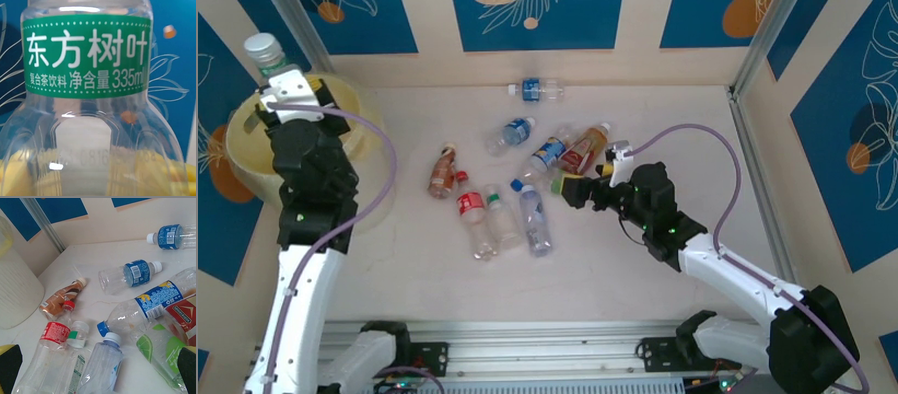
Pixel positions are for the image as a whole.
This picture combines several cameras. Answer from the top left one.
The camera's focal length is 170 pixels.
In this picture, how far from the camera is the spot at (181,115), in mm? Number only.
524
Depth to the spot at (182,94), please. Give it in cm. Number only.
50.3
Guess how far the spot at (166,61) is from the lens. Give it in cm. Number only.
49.5
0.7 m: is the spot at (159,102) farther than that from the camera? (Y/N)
N
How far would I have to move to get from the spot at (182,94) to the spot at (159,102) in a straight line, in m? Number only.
0.068
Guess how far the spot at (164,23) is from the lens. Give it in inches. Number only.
18.4
